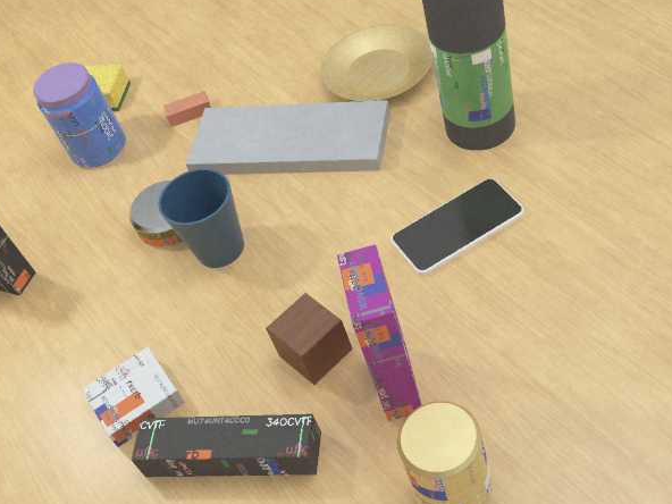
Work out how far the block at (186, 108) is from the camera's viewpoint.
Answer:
Approximately 131.2 centimeters.
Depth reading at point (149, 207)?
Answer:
Approximately 118.9 centimeters.
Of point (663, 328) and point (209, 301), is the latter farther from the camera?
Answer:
Yes.
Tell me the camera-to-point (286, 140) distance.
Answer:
Approximately 122.9 centimeters.
